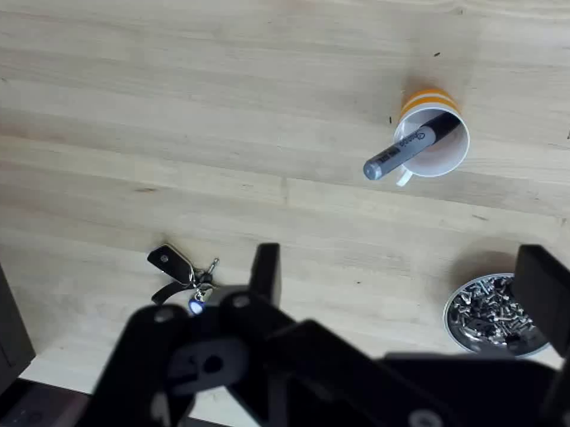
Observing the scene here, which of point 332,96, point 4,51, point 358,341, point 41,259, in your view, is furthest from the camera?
point 41,259

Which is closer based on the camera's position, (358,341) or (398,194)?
(398,194)

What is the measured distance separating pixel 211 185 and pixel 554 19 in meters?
0.445

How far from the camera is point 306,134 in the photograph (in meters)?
0.538

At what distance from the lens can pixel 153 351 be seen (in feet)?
0.315

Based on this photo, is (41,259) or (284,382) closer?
(284,382)

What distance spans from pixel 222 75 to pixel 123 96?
0.144 meters

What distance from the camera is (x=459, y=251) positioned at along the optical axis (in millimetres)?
562

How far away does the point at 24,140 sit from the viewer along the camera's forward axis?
2.170 ft

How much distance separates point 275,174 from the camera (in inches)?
22.76

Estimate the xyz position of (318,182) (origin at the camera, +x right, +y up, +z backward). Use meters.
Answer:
(0.044, 0.040, -0.567)

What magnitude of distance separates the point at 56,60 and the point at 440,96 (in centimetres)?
47.7

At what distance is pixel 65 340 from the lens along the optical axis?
881mm

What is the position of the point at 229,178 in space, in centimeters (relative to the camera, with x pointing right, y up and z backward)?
(-7.5, 4.7, -60.0)

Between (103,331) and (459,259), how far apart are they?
2.136 feet

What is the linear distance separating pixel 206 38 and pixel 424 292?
439 mm

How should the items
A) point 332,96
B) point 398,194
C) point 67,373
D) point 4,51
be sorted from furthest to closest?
point 67,373 > point 4,51 > point 398,194 > point 332,96

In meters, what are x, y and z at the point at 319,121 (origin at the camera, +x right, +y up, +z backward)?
(0.042, 0.112, -0.525)

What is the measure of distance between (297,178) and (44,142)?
372mm

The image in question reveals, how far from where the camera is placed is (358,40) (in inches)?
18.43

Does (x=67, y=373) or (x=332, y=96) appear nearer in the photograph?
(x=332, y=96)

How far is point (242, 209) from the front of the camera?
24.38 inches

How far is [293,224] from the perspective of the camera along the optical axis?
0.609m
